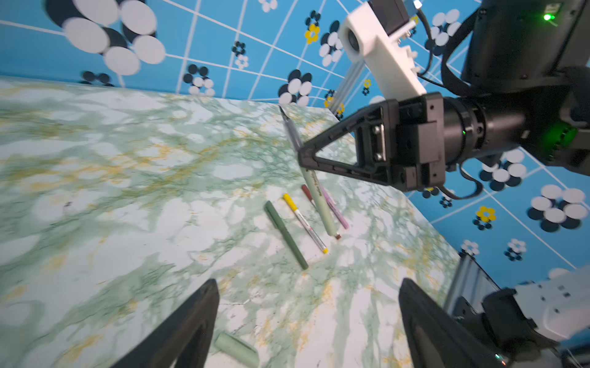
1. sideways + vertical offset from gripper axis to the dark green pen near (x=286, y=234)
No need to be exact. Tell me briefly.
Shift 0.04 m left and 0.18 m down.
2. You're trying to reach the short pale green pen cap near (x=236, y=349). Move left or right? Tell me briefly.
Left, judging by the image.
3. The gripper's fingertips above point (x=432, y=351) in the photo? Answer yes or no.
Yes.
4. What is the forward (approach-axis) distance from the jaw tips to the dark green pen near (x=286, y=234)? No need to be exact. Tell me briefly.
0.23 m ahead.
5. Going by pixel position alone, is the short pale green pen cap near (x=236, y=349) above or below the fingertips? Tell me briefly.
The short pale green pen cap near (x=236, y=349) appears below the fingertips in the photo.
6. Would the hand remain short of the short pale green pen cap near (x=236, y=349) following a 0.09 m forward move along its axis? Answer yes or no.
No
